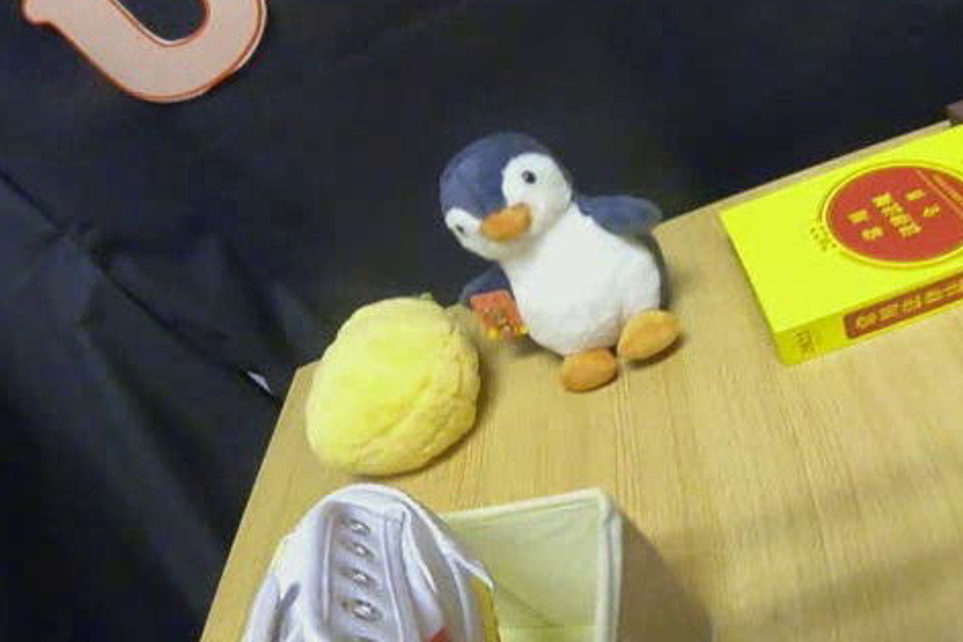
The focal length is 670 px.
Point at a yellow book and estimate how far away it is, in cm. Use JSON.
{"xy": [904, 232], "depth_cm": 38.2}
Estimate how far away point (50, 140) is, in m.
0.795
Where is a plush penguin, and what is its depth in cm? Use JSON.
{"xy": [577, 272], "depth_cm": 48.0}
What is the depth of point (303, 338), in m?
1.031
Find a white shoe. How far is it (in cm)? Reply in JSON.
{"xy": [377, 585], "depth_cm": 14.2}
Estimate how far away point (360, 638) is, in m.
0.124
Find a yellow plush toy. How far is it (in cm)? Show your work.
Location: (395, 385)
Edges: (311, 386), (479, 386)
Span in the image = 479 - 311 = 168 px
Real span ~ 13.7 cm
Depth = focal length * real span / span in the image = 670 * 13.7 / 168 = 54.6 cm
